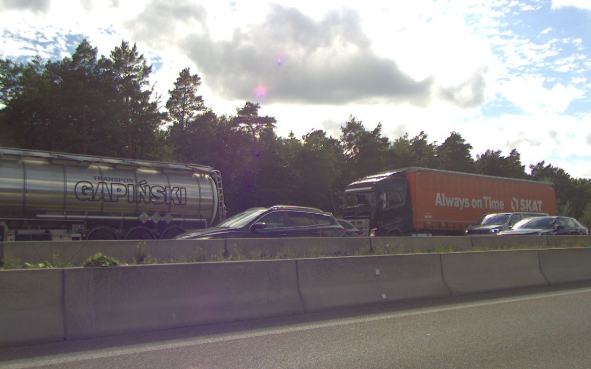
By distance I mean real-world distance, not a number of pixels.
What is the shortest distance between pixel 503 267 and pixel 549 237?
482 centimetres

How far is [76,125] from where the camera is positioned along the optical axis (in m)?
41.6

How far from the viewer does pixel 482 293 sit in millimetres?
9410

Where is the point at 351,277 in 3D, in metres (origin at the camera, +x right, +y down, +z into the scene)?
(0.94, 1.52, 7.97)

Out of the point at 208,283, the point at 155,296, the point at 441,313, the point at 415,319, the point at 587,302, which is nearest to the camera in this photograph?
the point at 155,296

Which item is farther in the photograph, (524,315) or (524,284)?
(524,284)

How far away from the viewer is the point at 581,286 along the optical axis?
10671mm

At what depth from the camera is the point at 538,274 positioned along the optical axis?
11307mm

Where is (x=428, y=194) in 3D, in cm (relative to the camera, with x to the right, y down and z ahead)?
(687, 53, 2518)

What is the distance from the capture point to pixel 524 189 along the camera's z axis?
30870 millimetres

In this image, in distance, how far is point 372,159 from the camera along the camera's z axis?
7112 cm

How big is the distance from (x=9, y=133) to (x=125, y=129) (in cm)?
1179

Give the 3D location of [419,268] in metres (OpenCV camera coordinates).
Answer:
(2.31, 1.55, 9.01)

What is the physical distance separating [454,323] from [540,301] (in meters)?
2.93

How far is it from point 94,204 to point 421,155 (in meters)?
72.7

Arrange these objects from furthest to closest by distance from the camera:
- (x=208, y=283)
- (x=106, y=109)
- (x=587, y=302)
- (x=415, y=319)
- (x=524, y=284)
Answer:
1. (x=106, y=109)
2. (x=524, y=284)
3. (x=587, y=302)
4. (x=415, y=319)
5. (x=208, y=283)

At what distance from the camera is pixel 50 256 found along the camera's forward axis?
618 cm

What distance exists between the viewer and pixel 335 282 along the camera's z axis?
772 cm

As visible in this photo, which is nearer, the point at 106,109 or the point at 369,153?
the point at 106,109

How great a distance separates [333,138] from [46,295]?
245 ft

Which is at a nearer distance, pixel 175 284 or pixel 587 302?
pixel 175 284

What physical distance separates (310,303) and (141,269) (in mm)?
2741

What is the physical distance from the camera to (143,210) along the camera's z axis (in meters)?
16.4
